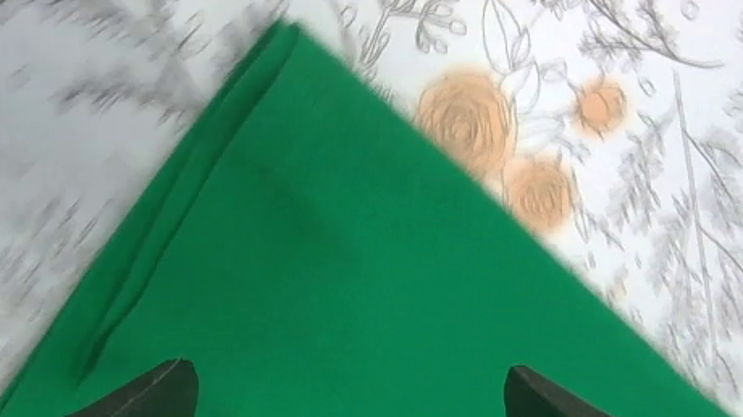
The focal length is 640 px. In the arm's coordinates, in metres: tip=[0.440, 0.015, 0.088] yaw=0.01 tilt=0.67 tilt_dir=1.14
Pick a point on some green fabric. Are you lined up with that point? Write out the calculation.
Green fabric: at (348, 291)
Going straight down, the gripper lands at: (278, 297)
Offset right in the picture ≈ 0.024 m
Offset up in the picture ≈ 0.000 m
Picture right, in the arm's axes = (cos(yaw), sin(yaw)) = (cos(0.01), sin(0.01)) = (1.000, 0.010)
Picture up, in the arm's axes = (-sin(yaw), cos(yaw)) = (-0.010, 1.000)
Move = offset right * picture right + offset up * picture up = 0.024 * (1.000, 0.010) + 0.000 * (-0.010, 1.000) = (0.024, 0.000) m
Goal = tip + move = (0.440, 0.015) + (0.024, 0.000) = (0.464, 0.015) m
Distance to move = sqrt(0.024^2 + 0.000^2) = 0.024 m
Lined up (within 0.02 m)? 0.024 >= 0.02, so no
